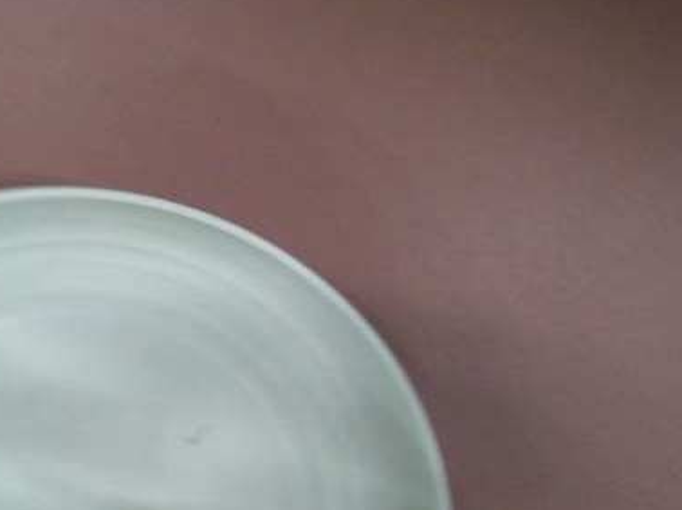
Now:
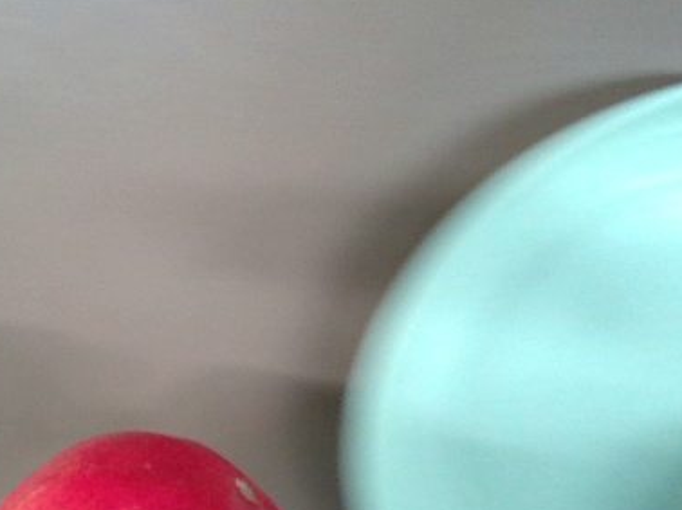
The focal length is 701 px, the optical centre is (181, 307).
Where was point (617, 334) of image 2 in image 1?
out of view
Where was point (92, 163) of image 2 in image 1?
out of view
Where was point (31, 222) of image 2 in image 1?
out of view
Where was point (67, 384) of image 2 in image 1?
out of view
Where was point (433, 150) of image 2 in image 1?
out of view
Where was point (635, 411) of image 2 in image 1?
out of view
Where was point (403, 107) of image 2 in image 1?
out of view
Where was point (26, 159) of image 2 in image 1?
out of view
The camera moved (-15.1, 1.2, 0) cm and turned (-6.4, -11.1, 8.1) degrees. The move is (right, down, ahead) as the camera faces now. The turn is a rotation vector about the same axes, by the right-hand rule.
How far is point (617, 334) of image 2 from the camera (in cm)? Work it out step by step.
Match in image 1: out of view, so can't triangulate
Depth ≈ 22.6 cm
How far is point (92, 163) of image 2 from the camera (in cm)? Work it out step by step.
Match in image 1: out of view, so can't triangulate
Depth ≈ 23.8 cm
